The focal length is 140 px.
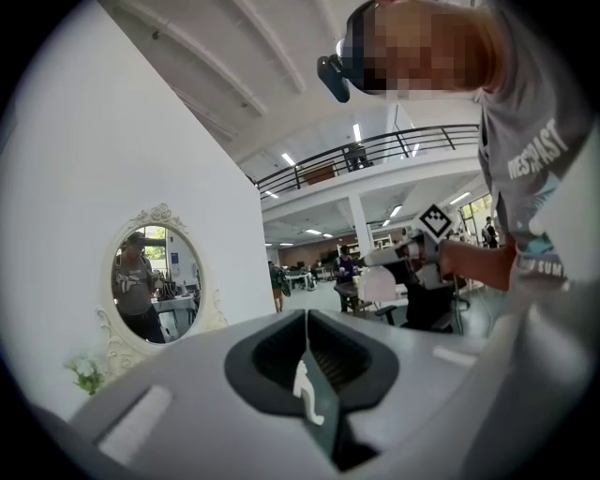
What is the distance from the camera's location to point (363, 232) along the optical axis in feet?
8.829

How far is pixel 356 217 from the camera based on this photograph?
8.944 ft

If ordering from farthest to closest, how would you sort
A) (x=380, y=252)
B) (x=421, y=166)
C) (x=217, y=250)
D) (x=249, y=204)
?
1. (x=421, y=166)
2. (x=249, y=204)
3. (x=217, y=250)
4. (x=380, y=252)

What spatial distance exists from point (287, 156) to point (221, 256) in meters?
5.197

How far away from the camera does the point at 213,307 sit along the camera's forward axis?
0.701m

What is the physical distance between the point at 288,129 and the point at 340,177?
2103 mm

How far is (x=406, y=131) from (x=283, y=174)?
10.860 feet

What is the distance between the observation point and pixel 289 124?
10.310ft

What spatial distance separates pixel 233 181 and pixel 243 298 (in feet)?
3.063

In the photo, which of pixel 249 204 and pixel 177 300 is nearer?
pixel 177 300

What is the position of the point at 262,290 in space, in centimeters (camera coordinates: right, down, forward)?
(-35.6, 43.5, 122.0)

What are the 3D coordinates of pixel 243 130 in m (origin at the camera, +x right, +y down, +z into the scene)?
(-1.837, -3.472, 3.553)

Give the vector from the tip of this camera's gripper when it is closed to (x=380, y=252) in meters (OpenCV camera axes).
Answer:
(0.146, -0.032, 0.150)

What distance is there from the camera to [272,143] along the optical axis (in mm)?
3430

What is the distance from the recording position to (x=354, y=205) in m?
2.734

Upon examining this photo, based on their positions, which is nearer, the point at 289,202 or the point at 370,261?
the point at 370,261

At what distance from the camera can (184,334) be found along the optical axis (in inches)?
20.46

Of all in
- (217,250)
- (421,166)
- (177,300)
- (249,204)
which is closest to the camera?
(177,300)

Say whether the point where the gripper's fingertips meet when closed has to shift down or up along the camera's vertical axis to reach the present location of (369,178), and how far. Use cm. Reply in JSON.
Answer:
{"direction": "up", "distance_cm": 137.4}

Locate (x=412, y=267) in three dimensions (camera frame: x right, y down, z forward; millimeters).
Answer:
(232, 54, 252)

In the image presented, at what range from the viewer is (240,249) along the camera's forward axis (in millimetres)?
1035

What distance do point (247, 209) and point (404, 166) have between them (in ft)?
10.271

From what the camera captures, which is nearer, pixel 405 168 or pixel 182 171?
pixel 182 171

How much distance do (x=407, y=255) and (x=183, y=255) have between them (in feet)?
3.005

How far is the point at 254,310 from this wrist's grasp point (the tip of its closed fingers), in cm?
113.9

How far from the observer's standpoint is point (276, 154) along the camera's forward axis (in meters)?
4.741

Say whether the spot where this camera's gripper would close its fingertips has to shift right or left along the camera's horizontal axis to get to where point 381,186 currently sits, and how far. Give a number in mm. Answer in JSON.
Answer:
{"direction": "right", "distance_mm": 1617}
